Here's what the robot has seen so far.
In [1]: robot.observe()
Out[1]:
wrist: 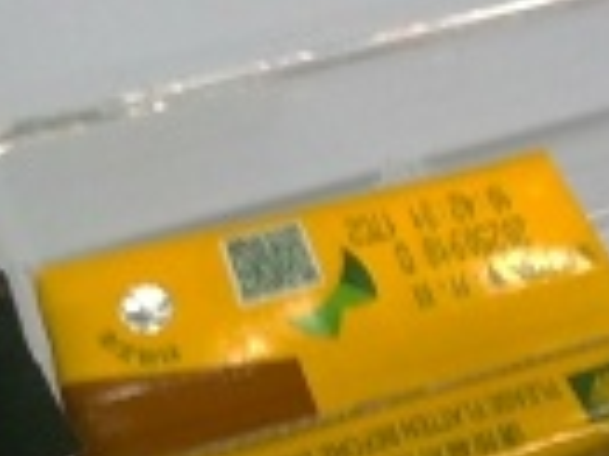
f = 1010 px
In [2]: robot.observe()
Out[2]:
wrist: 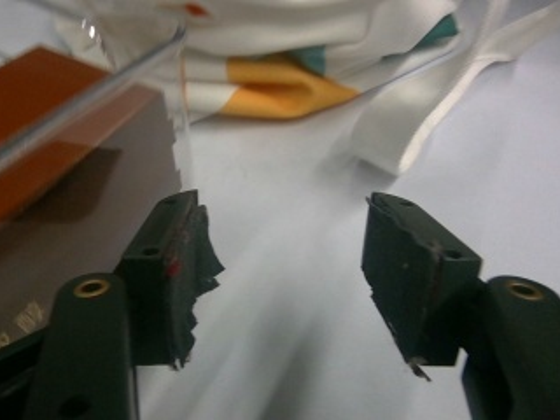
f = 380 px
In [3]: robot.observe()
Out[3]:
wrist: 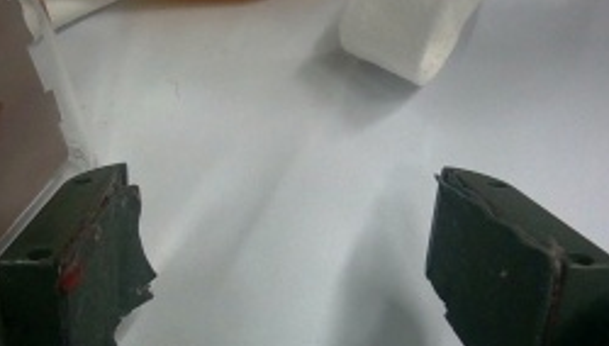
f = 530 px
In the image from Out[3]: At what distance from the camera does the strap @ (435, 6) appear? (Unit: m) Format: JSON {"result_m": 0.113}
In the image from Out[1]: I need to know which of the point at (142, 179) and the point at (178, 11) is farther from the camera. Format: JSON {"result": "point at (178, 11)"}
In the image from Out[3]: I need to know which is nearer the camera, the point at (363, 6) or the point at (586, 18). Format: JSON {"result": "point at (363, 6)"}
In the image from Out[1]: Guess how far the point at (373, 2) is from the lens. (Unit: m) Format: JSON {"result_m": 0.322}
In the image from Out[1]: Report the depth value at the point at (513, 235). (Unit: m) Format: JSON {"result_m": 0.117}
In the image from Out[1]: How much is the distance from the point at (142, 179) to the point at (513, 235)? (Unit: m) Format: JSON {"result_m": 0.172}
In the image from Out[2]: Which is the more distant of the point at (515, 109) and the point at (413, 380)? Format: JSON {"result": "point at (515, 109)"}
